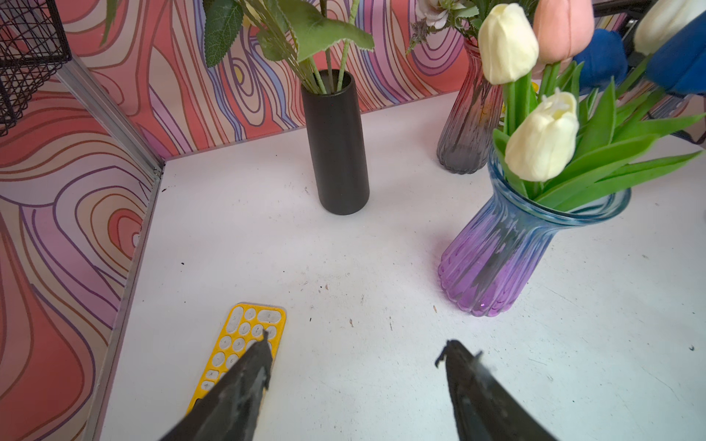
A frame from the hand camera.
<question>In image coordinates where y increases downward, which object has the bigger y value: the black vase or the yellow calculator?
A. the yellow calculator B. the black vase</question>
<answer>A</answer>
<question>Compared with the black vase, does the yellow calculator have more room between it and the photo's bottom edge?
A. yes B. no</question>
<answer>B</answer>
